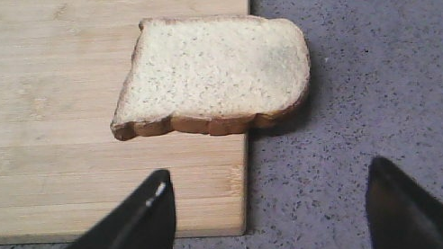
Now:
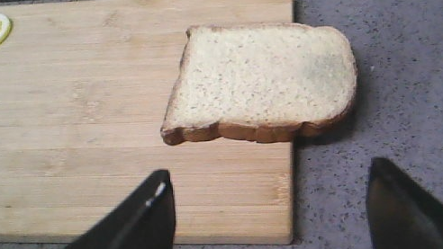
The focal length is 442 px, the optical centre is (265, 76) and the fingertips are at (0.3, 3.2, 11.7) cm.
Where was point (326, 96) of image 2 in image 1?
[280, 87]
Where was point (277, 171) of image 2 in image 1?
[231, 163]
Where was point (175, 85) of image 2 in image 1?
[126, 79]
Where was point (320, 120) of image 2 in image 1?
[274, 111]
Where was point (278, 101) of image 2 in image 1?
[232, 93]
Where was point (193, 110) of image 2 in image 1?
[145, 104]
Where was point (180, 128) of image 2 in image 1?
[131, 123]
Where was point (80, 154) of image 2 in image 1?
[27, 152]
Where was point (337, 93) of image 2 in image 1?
[290, 85]
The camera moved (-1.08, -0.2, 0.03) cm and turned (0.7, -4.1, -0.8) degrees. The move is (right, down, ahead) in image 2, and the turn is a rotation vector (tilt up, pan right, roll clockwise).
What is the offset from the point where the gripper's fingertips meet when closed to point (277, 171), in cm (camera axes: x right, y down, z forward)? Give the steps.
Match in image 1: (231, 163)
Lens distortion: small
Corrected for the turn = (231, 163) rotated by (-0.7, 4.1, 0.8) degrees = (261, 168)
Shift in x = 261 - 277 = -16 px
Pixels from centre = 261 - 265 = -4 px
Depth = (focal length * move right - pixels from centre * move ahead) / shift = (442 * (-1.08) - (-4) * 0.03) / (-16) = (-477.36 - (-0.12)) / (-16) = -477.24 / (-16) = 29.8 cm
Right of the camera = (x - centre x) * depth / focal length = (277 - 265) * 29.8 / 442 = 0.8 cm
Down from the camera = (y - centre y) * depth / focal length = (171 - 76) * 29.8 / 442 = 6.4 cm
Offset = (right, down, depth) - fingertips = (0.8, 6.4, 29.8) - (0.3, 3.2, 11.7) = (0.5, 3.2, 18.1) cm
Between the fingers? no
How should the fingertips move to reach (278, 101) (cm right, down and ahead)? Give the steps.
Match in image 1: (232, 93)
Lens distortion: small
Corrected for the turn = (232, 93) rotated by (-0.7, 4.1, 0.8) degrees = (263, 98)
Shift in x = 263 - 278 = -15 px
Pixels from centre = 263 - 265 = -2 px
Depth = (focal length * move right - pixels from centre * move ahead) / shift = (442 * (-1.08) - (-2) * 0.03) / (-15) = (-477.36 - (-0.06)) / (-15) = -477.3 / (-15) = 31.8 cm
Right of the camera = (x - centre x) * depth / focal length = (278 - 265) * 31.8 / 442 = 0.9 cm
Down from the camera = (y - centre y) * depth / focal length = (101 - 76) * 31.8 / 442 = 1.8 cm
Offset = (right, down, depth) - fingertips = (0.9, 1.8, 31.8) - (0.3, 3.2, 11.7) = (0.6, -1.4, 20.1) cm
Between the fingers? no
